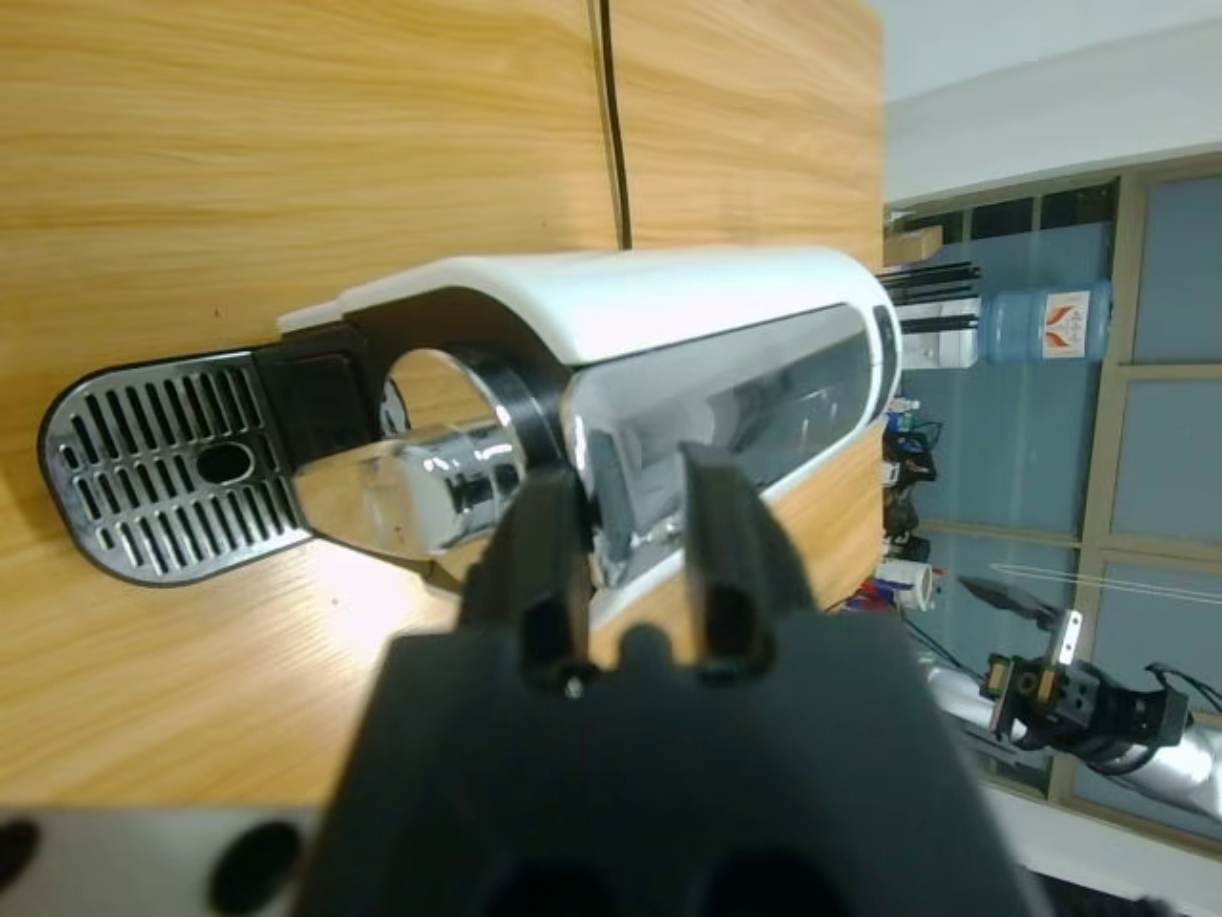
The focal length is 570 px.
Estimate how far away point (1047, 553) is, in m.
2.227
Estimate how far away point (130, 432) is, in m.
0.203
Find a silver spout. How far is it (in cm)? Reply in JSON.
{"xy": [413, 495], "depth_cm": 12.6}
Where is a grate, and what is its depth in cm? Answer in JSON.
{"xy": [163, 453], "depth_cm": 21.1}
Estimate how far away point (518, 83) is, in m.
0.340
